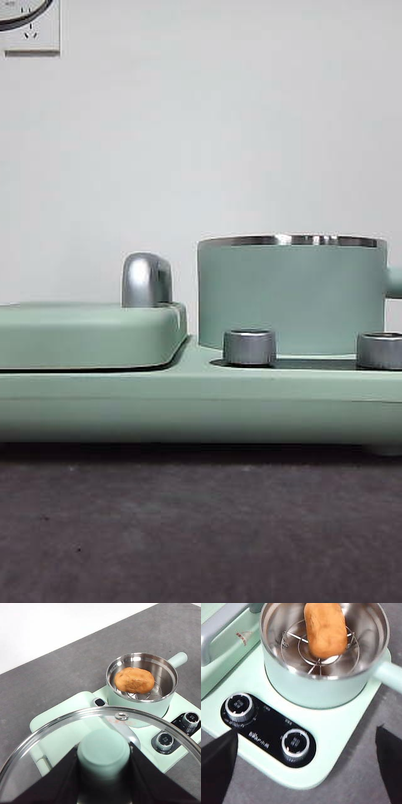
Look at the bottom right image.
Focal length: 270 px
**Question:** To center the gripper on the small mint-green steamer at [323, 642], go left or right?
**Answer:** right

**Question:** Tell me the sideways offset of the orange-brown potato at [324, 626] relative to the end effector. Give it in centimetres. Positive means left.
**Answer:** -2.2

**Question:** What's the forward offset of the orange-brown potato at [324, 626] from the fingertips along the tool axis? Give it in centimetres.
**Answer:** 22.1

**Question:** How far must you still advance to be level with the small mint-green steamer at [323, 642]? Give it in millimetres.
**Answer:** 209

